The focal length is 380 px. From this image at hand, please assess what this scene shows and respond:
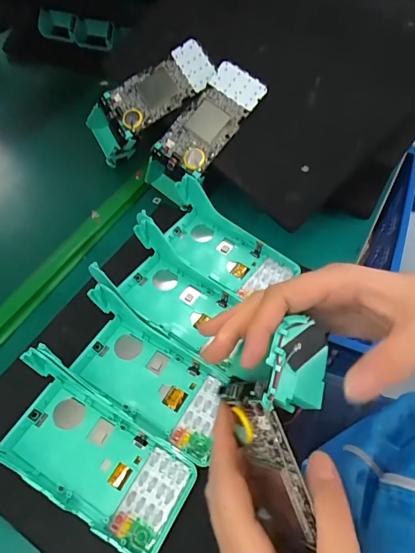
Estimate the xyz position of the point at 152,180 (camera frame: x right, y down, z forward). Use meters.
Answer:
(-0.071, -0.125, 0.488)

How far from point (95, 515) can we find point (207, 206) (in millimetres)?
313

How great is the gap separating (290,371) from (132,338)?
19.5 cm

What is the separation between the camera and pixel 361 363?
0.668 ft

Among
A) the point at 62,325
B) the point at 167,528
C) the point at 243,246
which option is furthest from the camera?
the point at 243,246

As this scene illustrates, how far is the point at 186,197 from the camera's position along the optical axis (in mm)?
443

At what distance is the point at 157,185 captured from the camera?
0.490 meters

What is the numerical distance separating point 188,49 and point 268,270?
0.950 ft

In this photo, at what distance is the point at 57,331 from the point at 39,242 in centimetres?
80.9

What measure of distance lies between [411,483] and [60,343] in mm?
323

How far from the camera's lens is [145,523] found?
0.279m

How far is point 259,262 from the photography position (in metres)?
0.420

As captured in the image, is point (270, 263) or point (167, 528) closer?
point (167, 528)

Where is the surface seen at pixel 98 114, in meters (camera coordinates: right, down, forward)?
(-0.141, -0.209, 0.487)

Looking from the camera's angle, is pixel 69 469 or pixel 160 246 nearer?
pixel 69 469

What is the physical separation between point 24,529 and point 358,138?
1.574 feet

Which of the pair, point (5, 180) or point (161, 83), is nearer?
point (161, 83)

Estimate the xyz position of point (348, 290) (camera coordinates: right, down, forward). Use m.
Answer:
(0.086, 0.008, 0.230)

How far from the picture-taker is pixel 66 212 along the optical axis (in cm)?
106.1

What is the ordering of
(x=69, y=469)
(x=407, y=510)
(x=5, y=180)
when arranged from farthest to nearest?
(x=5, y=180)
(x=69, y=469)
(x=407, y=510)

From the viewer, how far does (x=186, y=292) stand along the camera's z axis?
0.396 m

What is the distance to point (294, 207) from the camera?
40.5 cm

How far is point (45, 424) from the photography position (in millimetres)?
323
